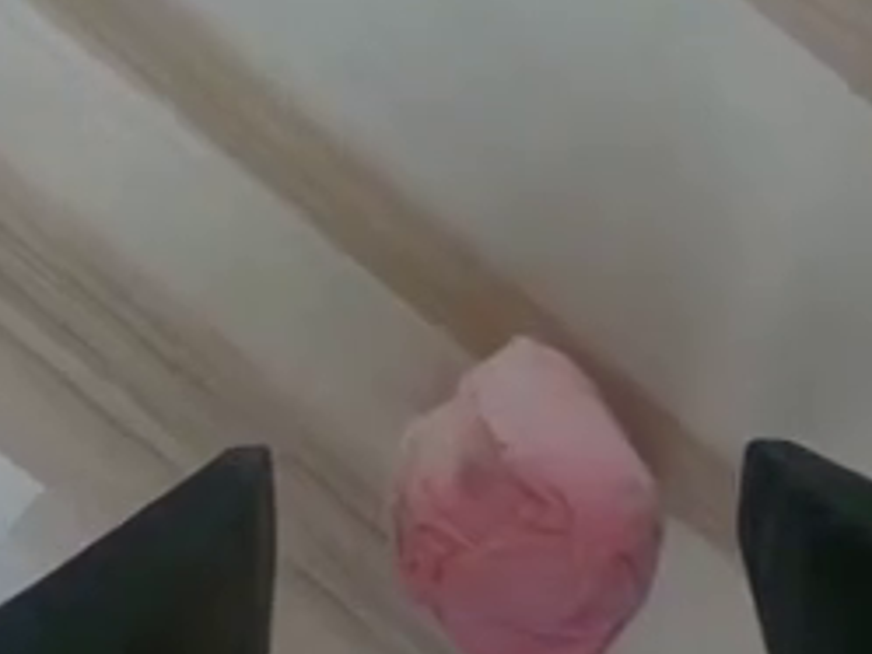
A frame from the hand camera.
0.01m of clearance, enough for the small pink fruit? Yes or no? no
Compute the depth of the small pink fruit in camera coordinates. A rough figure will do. about 0.10m
